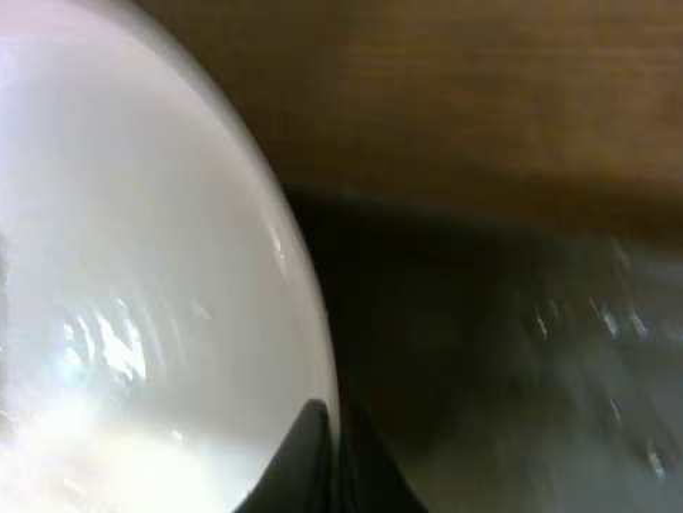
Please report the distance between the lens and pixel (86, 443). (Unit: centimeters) 13.6
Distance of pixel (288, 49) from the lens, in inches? 5.2
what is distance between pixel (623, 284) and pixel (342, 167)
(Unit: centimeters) 7.1
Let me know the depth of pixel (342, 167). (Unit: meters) 0.123
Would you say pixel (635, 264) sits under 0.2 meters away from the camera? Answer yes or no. Yes
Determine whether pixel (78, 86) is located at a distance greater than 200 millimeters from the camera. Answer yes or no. No
